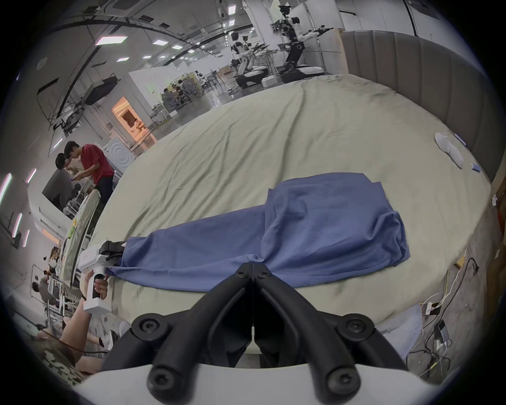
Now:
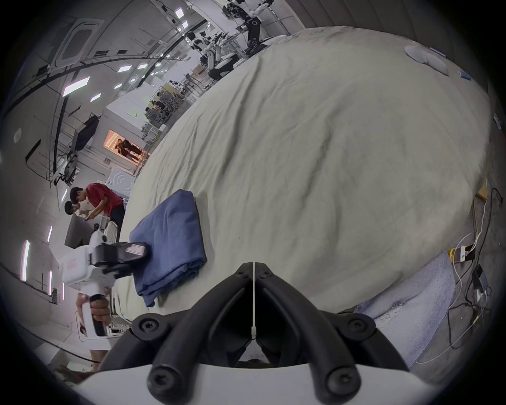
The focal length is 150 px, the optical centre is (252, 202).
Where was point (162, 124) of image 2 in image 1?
[174, 110]
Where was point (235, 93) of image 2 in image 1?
[277, 118]
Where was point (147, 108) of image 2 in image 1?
[165, 89]
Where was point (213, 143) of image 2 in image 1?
[252, 164]
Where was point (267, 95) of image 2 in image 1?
[314, 139]
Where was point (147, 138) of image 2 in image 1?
[155, 118]
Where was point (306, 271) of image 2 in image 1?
[337, 304]
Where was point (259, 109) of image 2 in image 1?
[307, 151]
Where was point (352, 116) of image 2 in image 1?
[385, 194]
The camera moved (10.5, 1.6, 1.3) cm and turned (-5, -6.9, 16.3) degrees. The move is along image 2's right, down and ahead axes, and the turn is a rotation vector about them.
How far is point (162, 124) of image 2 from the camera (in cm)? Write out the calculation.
In image 1: (174, 110)
Lens distortion: too large to triangulate
Depth by eye ≈ 482.4 cm
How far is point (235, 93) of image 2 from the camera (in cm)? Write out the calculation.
In image 1: (277, 118)
Lens distortion: too large to triangulate
Depth by eye ≈ 40.8 cm
